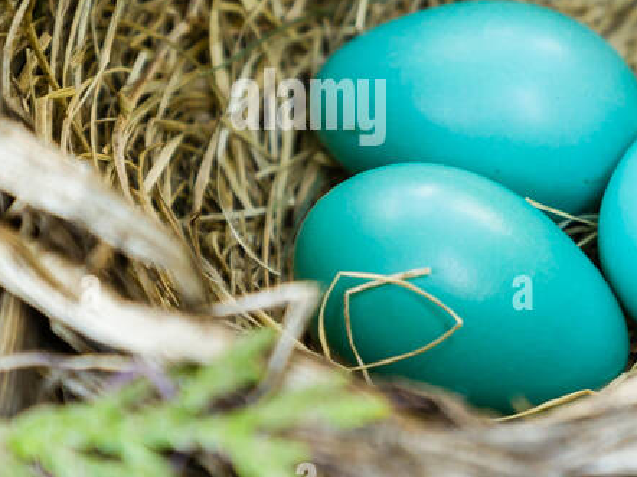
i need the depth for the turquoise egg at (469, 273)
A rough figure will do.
0.11 m
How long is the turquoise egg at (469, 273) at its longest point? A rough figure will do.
0.03 m
